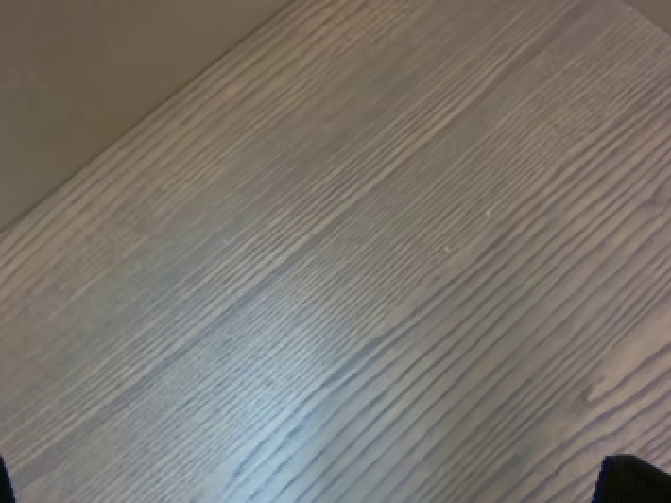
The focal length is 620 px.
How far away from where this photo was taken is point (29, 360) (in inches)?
17.12

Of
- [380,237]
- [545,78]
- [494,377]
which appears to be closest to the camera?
[494,377]

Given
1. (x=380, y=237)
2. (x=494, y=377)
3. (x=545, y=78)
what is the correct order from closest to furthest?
(x=494, y=377), (x=380, y=237), (x=545, y=78)

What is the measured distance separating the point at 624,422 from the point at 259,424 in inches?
9.56

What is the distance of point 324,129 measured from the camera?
0.485 metres

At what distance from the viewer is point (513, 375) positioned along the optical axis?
42.5cm

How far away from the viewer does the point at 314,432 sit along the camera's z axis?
416 millimetres

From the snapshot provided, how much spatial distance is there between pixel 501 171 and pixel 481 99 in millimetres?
62

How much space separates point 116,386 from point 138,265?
9.1 centimetres

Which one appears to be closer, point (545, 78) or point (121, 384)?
point (121, 384)

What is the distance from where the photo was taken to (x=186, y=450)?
41.4cm

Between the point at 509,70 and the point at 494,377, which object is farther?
the point at 509,70

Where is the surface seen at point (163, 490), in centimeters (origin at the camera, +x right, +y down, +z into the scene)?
(-11.8, 16.3, 40.6)

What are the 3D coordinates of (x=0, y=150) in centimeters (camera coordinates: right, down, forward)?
(-22.9, -6.9, 40.4)

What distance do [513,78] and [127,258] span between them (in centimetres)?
33.0

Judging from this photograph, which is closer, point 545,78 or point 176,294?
point 176,294

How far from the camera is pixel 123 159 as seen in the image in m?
0.481

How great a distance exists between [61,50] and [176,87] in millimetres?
119

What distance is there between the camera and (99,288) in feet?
1.476

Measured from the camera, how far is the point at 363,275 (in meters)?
0.449

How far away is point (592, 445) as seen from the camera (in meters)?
0.410

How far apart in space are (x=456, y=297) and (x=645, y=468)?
35.7 centimetres

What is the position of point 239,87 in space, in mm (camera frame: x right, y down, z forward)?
(-79, -133, 498)
